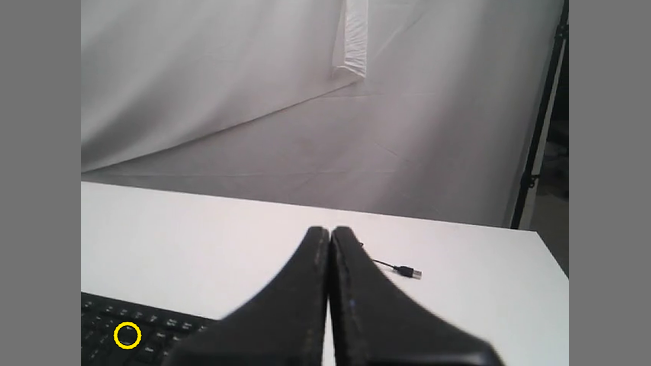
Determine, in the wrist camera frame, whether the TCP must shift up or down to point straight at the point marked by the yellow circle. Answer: down
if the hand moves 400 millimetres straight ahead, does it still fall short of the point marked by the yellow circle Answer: no
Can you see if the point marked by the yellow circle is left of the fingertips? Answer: yes
